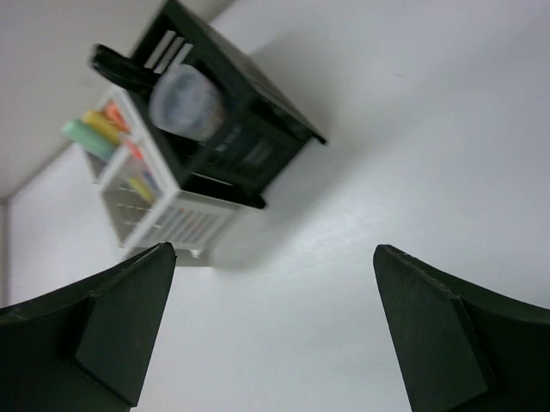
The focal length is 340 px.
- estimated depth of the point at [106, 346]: 0.093 metres.
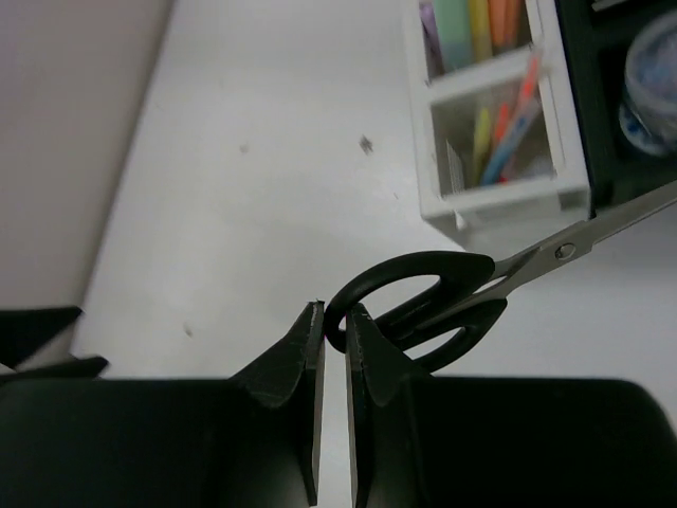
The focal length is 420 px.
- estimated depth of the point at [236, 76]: 0.621 metres.
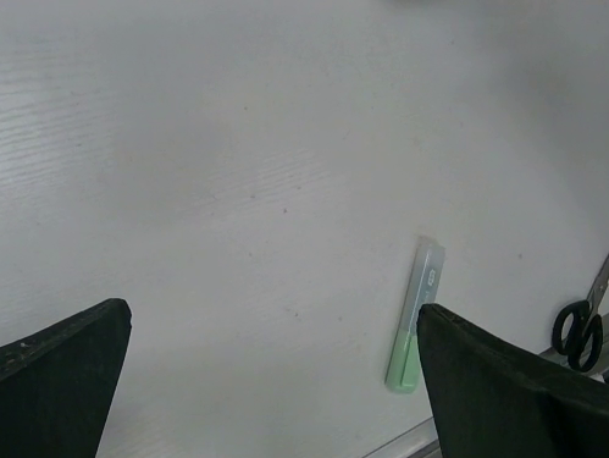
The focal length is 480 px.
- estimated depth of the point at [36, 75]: 0.271 metres.
